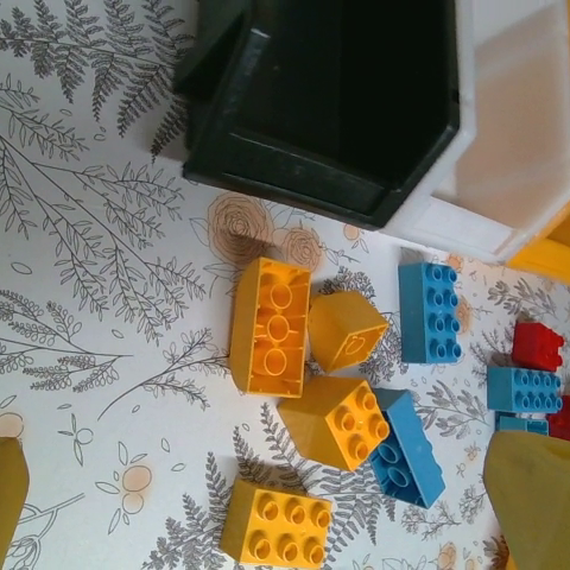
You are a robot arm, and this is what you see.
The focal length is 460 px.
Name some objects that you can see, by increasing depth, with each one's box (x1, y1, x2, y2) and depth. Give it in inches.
- yellow toy brick: [220, 479, 331, 568]; 8.2 in
- yellow toy brick: [278, 376, 390, 471]; 8.3 in
- yellow toy brick: [229, 258, 310, 398]; 8.8 in
- yellow toy brick: [308, 291, 388, 373]; 9.3 in
- blue toy brick: [369, 388, 445, 508]; 10.1 in
- black plastic bin: [175, 0, 460, 228]; 11.1 in
- blue toy brick: [398, 262, 462, 363]; 11.2 in
- blue toy brick: [487, 367, 562, 413]; 12.9 in
- red toy brick: [512, 323, 564, 373]; 13.9 in

